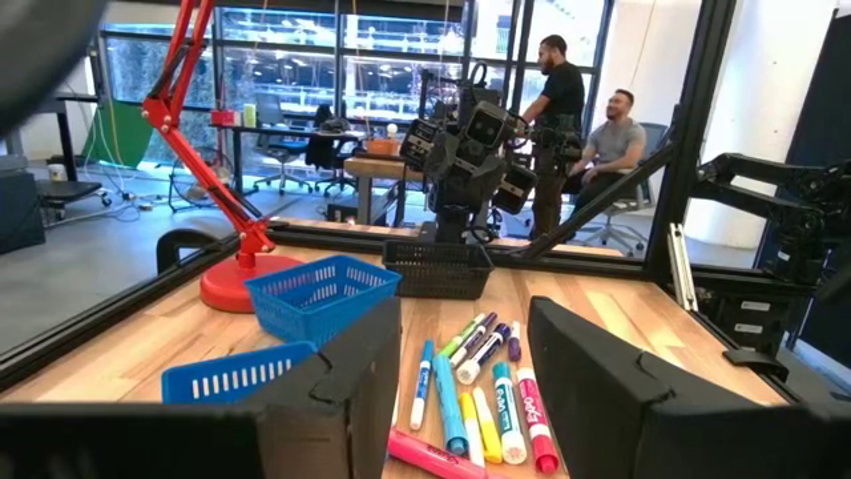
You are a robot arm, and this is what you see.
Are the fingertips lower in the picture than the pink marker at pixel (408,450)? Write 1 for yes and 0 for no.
0.

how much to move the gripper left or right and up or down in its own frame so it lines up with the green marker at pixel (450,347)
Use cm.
It's 1.2 centimeters right and 21.2 centimeters down.

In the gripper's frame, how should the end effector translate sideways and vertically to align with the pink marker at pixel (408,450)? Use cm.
The gripper should go 2.5 centimeters left and 19.5 centimeters down.

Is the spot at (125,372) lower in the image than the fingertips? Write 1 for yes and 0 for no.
1.

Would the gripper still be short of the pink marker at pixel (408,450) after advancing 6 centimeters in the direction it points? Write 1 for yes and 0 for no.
1

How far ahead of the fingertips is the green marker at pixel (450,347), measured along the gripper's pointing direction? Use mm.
307 millimeters forward.

